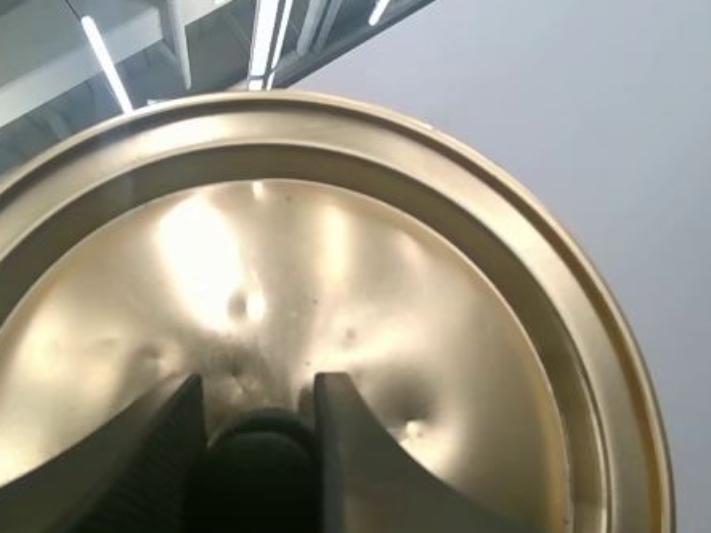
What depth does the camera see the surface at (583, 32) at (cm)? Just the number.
41.7
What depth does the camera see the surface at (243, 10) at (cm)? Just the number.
313.5
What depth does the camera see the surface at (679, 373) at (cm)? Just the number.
40.9
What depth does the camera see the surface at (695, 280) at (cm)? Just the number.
41.3
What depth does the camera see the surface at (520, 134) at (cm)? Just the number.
40.2
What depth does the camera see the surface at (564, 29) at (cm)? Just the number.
41.7
